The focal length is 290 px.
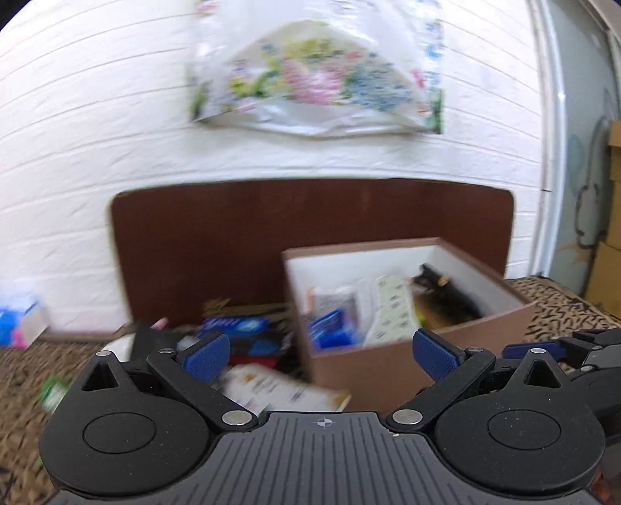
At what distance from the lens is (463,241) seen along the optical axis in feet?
1.92

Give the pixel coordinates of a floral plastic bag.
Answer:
(314,78)

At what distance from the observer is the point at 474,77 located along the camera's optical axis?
19.97 inches

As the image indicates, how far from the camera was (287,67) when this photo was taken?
1.229ft

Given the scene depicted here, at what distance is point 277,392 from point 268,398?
0.01 metres

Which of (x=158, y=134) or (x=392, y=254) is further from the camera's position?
(x=392, y=254)

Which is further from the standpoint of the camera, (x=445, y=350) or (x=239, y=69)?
(x=239, y=69)

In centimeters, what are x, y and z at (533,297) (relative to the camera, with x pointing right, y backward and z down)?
(49.5, -54.1, 7.9)

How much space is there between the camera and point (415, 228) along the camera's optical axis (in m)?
0.54

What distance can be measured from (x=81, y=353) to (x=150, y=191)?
31.2 cm

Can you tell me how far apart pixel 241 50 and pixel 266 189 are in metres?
0.23

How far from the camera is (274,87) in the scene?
39.4 cm

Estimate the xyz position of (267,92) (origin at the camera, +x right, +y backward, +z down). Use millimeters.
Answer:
(-85, -395, -271)

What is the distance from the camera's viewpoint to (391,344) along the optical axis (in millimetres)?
258

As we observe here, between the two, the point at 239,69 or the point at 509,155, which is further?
the point at 509,155

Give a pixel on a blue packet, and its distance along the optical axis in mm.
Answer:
(237, 324), 447 mm

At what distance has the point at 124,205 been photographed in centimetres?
40.1

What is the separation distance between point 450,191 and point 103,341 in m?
0.73

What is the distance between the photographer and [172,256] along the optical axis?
1.476 feet
